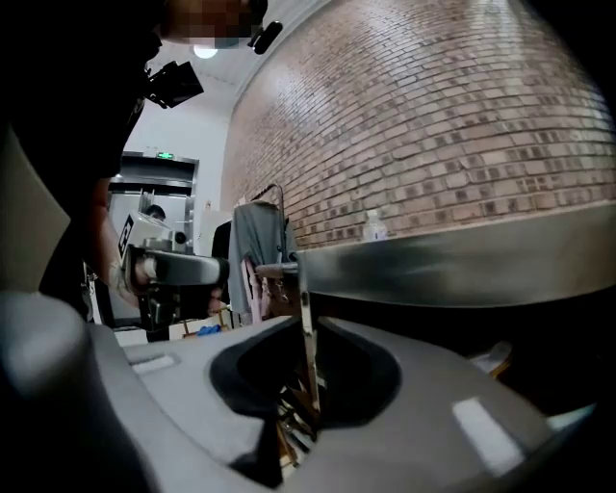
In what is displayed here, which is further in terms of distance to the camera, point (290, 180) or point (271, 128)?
point (271, 128)

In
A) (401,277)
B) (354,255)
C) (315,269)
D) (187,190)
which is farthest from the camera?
(187,190)

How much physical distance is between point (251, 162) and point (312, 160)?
1139mm

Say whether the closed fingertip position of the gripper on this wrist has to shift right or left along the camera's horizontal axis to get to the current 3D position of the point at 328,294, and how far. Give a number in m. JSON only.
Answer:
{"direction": "right", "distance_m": 0.040}

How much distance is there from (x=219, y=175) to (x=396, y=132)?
11.393 feet

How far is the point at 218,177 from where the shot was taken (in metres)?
2.778

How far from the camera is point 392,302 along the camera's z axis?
0.156 metres

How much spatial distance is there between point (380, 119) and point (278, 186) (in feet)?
2.177

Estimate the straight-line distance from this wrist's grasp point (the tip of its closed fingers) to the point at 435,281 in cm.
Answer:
14.0

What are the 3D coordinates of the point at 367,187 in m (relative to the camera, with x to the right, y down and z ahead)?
(0.284, -0.285, 0.651)

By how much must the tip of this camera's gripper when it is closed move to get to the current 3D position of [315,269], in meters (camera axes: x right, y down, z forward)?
(0.018, -0.012, 0.146)

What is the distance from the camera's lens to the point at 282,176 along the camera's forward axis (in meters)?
1.139

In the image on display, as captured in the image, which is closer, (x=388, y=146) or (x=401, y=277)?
(x=401, y=277)

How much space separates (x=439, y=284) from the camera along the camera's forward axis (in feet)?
0.386

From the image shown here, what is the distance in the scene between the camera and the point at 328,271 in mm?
230

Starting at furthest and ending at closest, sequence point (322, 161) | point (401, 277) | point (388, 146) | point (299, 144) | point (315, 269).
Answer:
1. point (299, 144)
2. point (322, 161)
3. point (388, 146)
4. point (315, 269)
5. point (401, 277)

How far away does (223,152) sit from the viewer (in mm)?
2843

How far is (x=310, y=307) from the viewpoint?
269 millimetres

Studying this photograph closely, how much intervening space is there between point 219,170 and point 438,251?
3829mm

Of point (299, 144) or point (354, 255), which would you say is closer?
point (354, 255)

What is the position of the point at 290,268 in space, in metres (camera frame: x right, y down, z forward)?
(-0.043, 0.052, 0.333)

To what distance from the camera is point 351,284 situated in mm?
199

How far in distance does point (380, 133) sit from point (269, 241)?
0.829 meters

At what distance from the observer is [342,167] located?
2.441 ft

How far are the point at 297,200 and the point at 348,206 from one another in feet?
1.356

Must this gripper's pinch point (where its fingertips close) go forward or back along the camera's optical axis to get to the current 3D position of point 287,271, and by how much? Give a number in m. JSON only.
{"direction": "forward", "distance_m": 0.233}

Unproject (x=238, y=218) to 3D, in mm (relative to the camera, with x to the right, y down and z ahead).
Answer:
(-348, -138, 671)
